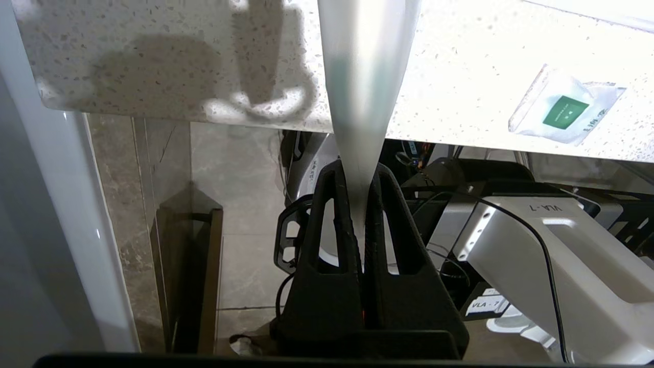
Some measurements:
Prompt: What's the 3D distance the point at [209, 320] to the point at [625, 298] (cm)?
Response: It comes to 95.2 centimeters.

Prompt: Which of the point at [178, 250] and the point at [207, 192] is the camera farther from?
Response: My answer is the point at [207, 192].

Prompt: Depth comparison between the point at [625, 298] and the point at [631, 337]: which is farther?
Response: The point at [625, 298], I'd say.

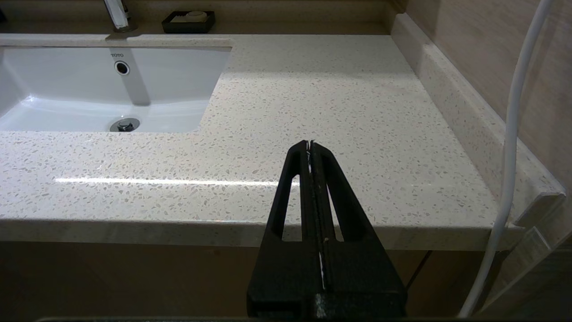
Prompt: What's the 3D distance the point at [67, 63] to the point at [537, 160] (cm)?
Response: It comes to 70.7 centimeters.

Prompt: Which of the point at [67, 63] and the point at [464, 285] is the camera farther from?
Response: My answer is the point at [67, 63].

Prompt: Depth comparison between the point at [537, 160] and the point at [6, 114]: which is farther?
Response: The point at [6, 114], I'd say.

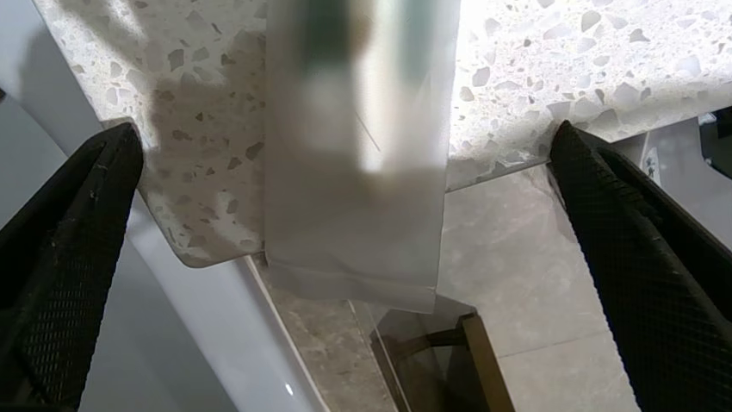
Prompt: What's the 3D distance the point at [138, 334] to the point at [643, 34] (cm)?
Response: It comes to 96.9 centimeters.

Prompt: Which of the point at [242, 198] and the point at [617, 379] is the camera farther from?
Response: My answer is the point at [617, 379].

Prompt: Depth comparison between the point at [227, 192] and the point at [138, 334]: which is farther?
Response: The point at [138, 334], I'd say.

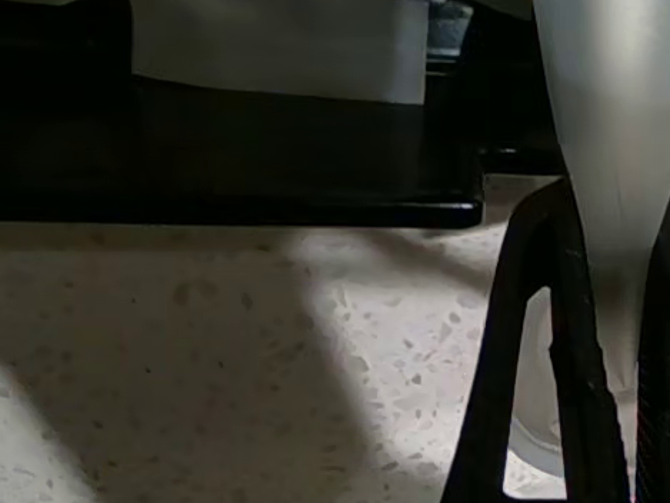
Prompt: What's the 3D distance the point at [452, 293] to the point at [137, 366] (cm)?
Response: It comes to 6.7 centimeters.

Prompt: Which of the point at [590, 233] and the point at [137, 366] is the camera farther from?
Response: My answer is the point at [137, 366].

Prompt: Depth comparison between the point at [636, 159] and the point at [270, 167]: which is farther?
Response: The point at [270, 167], I'd say.

